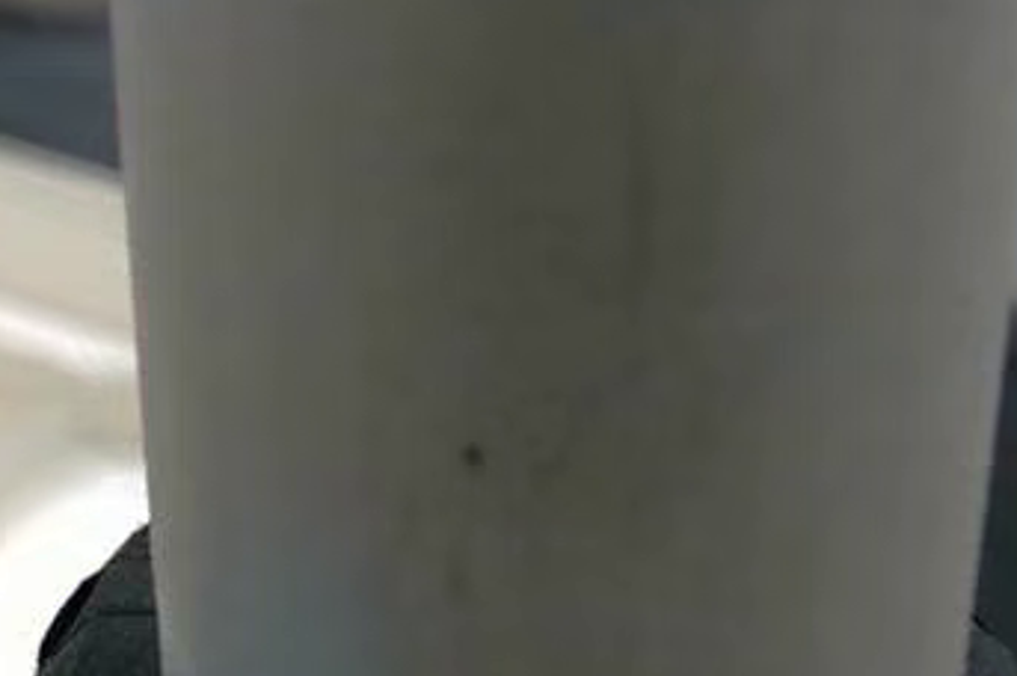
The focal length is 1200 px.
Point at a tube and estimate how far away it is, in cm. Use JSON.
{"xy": [567, 303], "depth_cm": 5.1}
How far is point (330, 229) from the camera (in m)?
0.052
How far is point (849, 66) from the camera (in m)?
0.050
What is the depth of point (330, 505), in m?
0.054
